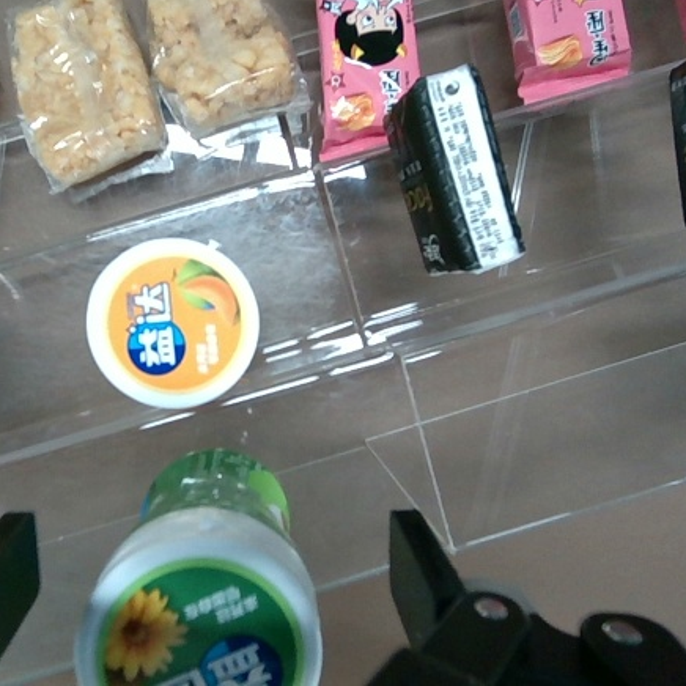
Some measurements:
Looking through the wrist camera, the vertical separation between the gripper's forward line and the orange bottle at <173, 321> is 4.5 cm up.
The end effector points straight at the gum at <200, 601> after shifting 0.2 cm to the left and 0.6 cm down.
The lateral offset of the orange bottle at <173, 321> from the gripper fingertips is 1.6 cm to the left.
